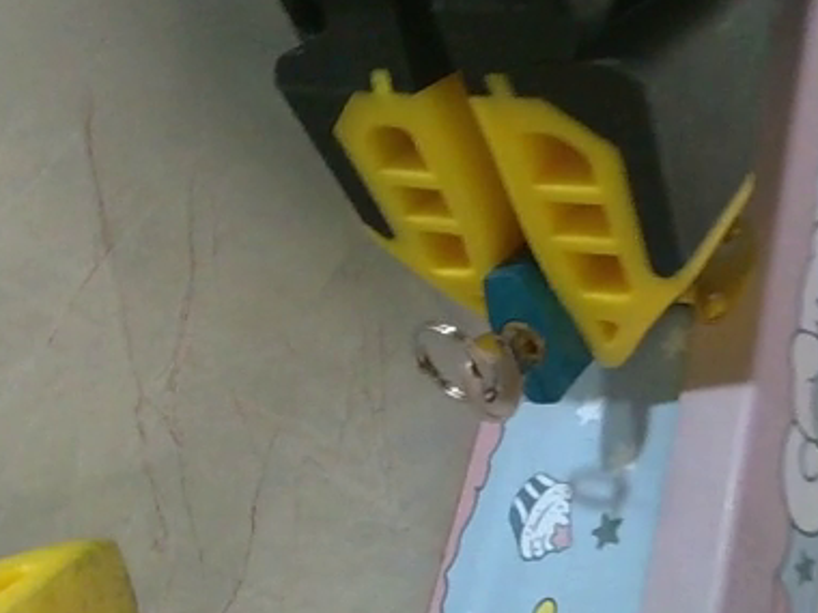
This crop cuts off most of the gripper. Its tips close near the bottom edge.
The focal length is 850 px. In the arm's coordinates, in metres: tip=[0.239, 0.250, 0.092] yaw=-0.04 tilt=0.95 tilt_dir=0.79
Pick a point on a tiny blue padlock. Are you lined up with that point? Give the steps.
Tiny blue padlock: pixel (528, 336)
Where the gripper would land if lowered straight down: (207, 524)
Offset right in the image ≈ 0.030 m
Offset up in the image ≈ 0.031 m
Image right, in the arm's axes = (cos(yaw), sin(yaw)) = (cos(-0.04), sin(-0.04)) = (0.999, -0.040)
Image up, in the arm's axes = (-sin(yaw), cos(yaw)) = (0.040, 0.999)
Move = offset right × image right + offset up × image up = 0.030 × (0.999, -0.040) + 0.031 × (0.040, 0.999) = (0.031, 0.030) m
Target = tip + move = (0.239, 0.250) + (0.031, 0.030) = (0.270, 0.280) m
Length of the move = √(0.031² + 0.030²) = 0.043 m
Lined up (within 0.02 m)? 0.043 ≥ 0.02, so no
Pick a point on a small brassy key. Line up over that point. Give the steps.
Small brassy key: pixel (506, 373)
Where the gripper would land if lowered straight down: (207, 524)
Offset right in the image ≈ 0.024 m
Offset up in the image ≈ 0.025 m
Image right, in the arm's axes = (cos(yaw), sin(yaw)) = (cos(-0.04), sin(-0.04)) = (0.999, -0.040)
Image up, in the arm's axes = (-sin(yaw), cos(yaw)) = (0.040, 0.999)
Move = offset right × image right + offset up × image up = 0.024 × (0.999, -0.040) + 0.025 × (0.040, 0.999) = (0.025, 0.024) m
Target = tip + move = (0.239, 0.250) + (0.025, 0.024) = (0.264, 0.274) m
Length of the move = √(0.025² + 0.024²) = 0.035 m
Lined up before moving (within 0.02 m)? 0.035 ≥ 0.02, so no
